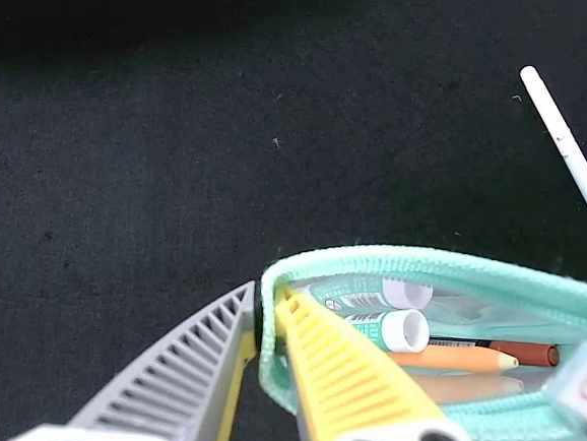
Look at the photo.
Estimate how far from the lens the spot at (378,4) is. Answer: about 31.8 centimetres
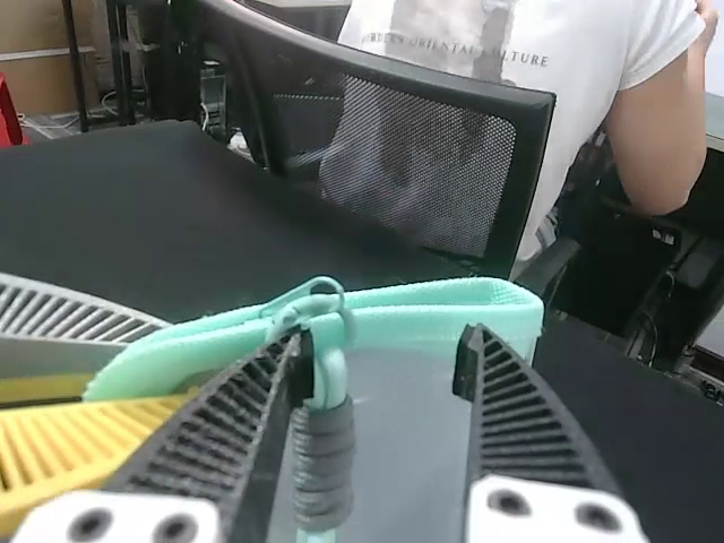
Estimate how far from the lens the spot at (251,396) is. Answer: about 10.0 centimetres
